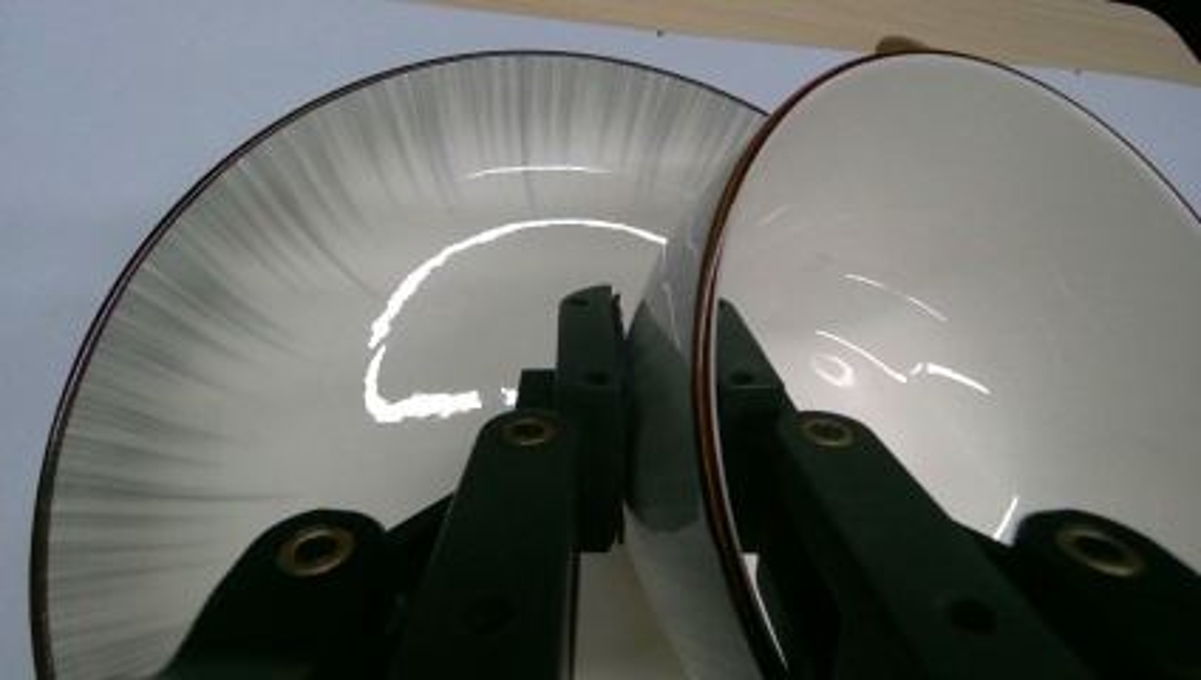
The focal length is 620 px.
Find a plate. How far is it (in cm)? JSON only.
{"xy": [324, 327], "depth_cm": 12.3}
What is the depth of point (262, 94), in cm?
15.3
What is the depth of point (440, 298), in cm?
13.6
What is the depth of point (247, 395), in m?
0.111
